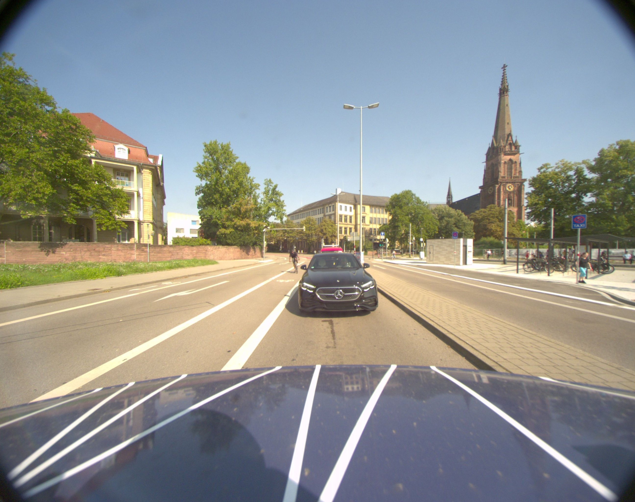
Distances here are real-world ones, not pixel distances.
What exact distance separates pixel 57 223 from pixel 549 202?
8496 centimetres

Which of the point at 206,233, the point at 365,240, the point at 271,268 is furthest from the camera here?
the point at 365,240

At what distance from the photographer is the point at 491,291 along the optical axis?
9076 millimetres

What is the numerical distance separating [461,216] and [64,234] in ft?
290

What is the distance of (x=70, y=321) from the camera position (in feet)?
18.8

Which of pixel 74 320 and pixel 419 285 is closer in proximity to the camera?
pixel 74 320

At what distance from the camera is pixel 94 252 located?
2385 cm

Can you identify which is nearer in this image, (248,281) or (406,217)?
(248,281)

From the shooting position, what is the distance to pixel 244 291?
9.45 metres

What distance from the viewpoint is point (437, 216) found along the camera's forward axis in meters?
70.7

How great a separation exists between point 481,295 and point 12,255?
1456 inches

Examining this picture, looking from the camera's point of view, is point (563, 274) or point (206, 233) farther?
point (206, 233)

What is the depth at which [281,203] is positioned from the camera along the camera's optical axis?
43.3 m

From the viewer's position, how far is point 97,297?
29.1 feet

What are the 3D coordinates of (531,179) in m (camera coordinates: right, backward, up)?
(46.99, -49.13, 16.35)

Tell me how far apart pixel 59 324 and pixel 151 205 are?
3912 centimetres

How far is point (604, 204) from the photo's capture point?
122 ft

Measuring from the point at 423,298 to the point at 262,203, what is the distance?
39.8 metres

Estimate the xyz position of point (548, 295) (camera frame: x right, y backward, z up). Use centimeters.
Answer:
(870, -846, -158)

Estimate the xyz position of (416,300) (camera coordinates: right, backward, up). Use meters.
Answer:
(2.90, -6.63, -1.39)

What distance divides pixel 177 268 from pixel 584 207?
207 ft

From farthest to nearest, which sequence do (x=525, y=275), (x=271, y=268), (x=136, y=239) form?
(x=136, y=239)
(x=271, y=268)
(x=525, y=275)

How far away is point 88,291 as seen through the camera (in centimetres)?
936
